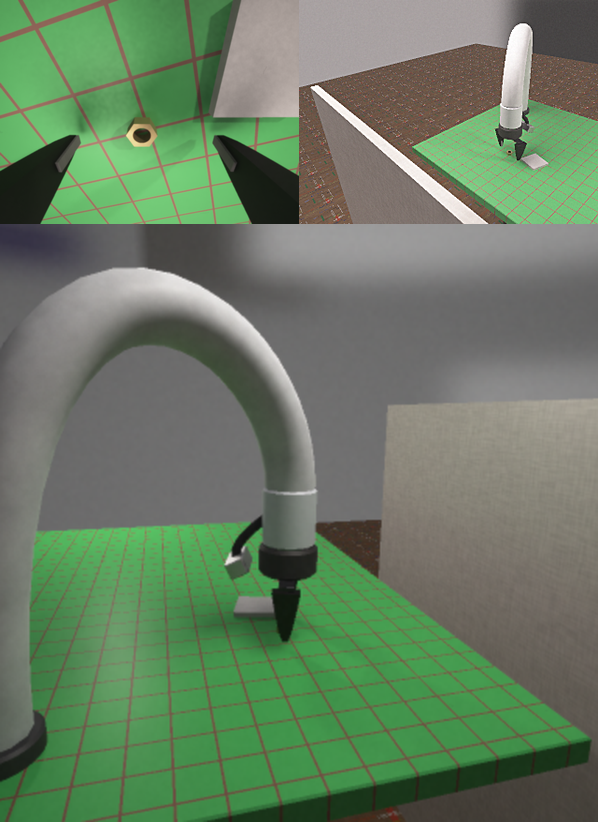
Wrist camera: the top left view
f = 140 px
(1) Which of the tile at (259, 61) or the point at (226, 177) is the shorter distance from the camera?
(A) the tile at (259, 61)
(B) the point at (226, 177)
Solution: A
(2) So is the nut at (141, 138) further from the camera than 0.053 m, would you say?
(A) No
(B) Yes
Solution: B
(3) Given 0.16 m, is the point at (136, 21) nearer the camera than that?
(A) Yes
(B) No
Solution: A
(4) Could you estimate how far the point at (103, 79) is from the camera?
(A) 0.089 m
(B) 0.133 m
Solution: A
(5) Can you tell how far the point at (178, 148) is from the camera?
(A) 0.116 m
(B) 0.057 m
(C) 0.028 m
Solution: A
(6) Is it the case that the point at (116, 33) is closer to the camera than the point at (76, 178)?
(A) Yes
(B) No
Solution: A
